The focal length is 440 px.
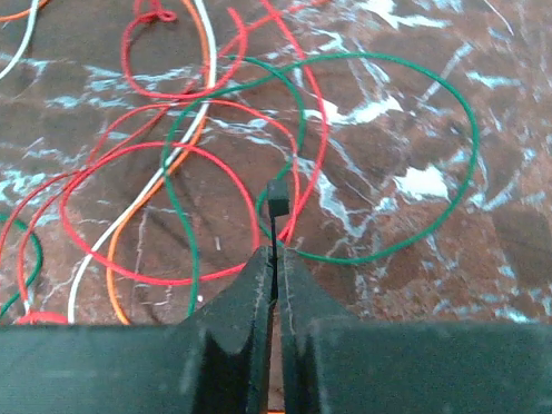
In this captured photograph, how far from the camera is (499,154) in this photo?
17.6 centimetres

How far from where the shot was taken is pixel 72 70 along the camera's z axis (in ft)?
0.714

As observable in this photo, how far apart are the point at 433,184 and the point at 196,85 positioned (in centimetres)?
11.6

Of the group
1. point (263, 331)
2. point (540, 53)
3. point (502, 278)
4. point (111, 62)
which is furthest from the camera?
point (111, 62)

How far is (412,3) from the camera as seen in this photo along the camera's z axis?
202 mm

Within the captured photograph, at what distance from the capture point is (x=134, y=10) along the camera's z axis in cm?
22.3

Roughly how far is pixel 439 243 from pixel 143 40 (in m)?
0.169

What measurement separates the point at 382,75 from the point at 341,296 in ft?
0.325

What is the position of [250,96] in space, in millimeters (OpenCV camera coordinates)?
(-11, -51, 199)

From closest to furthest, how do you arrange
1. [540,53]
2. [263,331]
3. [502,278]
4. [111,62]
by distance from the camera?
[263,331] → [502,278] → [540,53] → [111,62]

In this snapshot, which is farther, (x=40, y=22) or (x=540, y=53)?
(x=40, y=22)

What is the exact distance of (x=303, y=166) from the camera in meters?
0.186

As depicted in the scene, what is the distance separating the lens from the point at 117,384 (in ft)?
0.103

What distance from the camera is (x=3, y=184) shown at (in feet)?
0.672

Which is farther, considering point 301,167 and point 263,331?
point 301,167

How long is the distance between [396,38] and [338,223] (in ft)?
0.298

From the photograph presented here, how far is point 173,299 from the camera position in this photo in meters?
0.178

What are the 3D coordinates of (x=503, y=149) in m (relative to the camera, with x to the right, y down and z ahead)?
(0.093, -0.023, 0.177)

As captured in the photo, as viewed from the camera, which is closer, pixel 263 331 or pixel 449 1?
pixel 263 331

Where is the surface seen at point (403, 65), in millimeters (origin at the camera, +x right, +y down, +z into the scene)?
(57, -63, 193)

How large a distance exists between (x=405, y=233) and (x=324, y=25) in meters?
0.105

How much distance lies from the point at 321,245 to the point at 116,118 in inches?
4.47

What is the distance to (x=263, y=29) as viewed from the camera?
0.209 m
